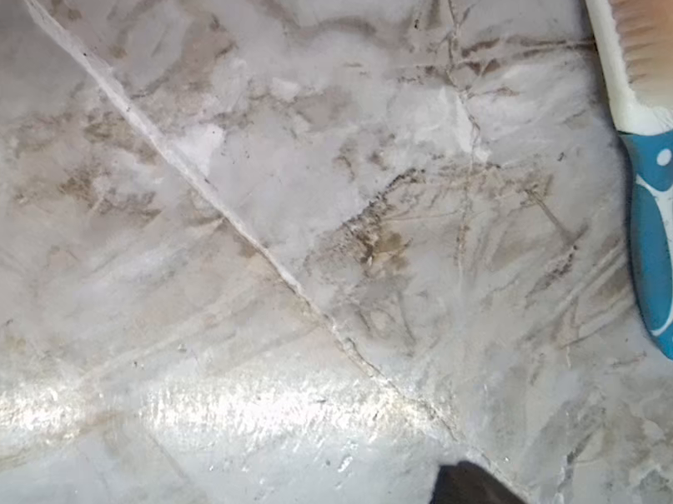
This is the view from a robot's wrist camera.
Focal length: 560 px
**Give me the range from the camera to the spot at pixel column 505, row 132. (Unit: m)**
around 0.257 m

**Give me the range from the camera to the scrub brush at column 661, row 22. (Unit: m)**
around 0.248 m

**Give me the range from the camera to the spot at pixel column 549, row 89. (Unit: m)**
around 0.262 m

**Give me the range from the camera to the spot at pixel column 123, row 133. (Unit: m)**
around 0.190 m

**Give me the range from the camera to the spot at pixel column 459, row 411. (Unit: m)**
around 0.276 m

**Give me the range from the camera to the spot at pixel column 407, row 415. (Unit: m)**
around 0.265 m

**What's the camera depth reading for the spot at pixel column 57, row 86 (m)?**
around 0.176 m

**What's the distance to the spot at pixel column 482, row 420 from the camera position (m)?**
around 0.282 m

